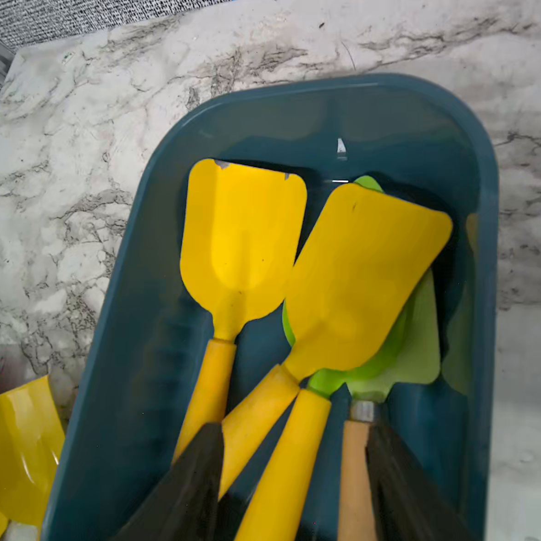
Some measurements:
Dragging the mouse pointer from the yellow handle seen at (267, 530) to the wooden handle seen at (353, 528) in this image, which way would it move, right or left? right
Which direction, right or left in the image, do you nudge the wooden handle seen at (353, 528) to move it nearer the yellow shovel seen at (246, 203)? left
